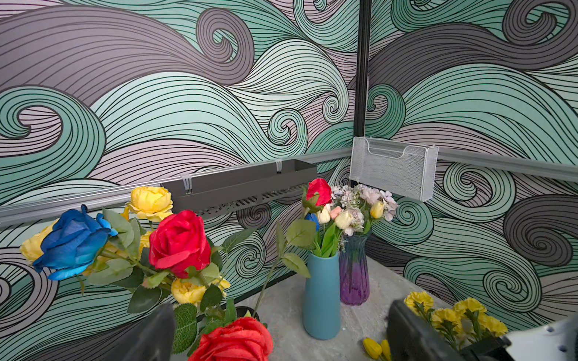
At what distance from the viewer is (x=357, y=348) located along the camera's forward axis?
629 millimetres

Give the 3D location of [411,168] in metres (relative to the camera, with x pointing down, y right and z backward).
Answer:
(-0.036, 0.367, -0.757)

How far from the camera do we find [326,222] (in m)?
0.642

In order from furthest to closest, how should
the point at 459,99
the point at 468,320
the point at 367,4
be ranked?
the point at 367,4, the point at 459,99, the point at 468,320

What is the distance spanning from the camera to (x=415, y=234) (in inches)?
34.88

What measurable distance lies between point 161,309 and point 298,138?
2.525ft

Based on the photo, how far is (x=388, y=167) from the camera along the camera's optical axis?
82.0cm

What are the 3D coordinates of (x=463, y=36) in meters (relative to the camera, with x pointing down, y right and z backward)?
(-0.363, 0.465, -0.664)

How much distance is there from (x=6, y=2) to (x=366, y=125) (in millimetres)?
964

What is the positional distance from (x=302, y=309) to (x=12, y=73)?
0.823 m

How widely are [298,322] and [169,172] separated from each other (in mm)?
513

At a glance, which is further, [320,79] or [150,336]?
[320,79]

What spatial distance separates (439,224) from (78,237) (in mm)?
898

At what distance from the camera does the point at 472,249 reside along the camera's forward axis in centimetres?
75.3

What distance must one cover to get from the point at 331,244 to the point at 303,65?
521 millimetres

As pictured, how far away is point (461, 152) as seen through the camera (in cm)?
71.5

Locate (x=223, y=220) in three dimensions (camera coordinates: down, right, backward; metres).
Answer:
(0.113, -0.199, -0.750)

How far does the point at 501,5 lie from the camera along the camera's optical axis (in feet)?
1.945

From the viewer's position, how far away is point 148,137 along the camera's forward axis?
57.2cm

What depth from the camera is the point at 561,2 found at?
1.714 feet

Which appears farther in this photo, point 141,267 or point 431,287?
point 431,287

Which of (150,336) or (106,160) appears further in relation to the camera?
(106,160)

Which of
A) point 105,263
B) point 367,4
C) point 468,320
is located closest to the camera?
point 105,263
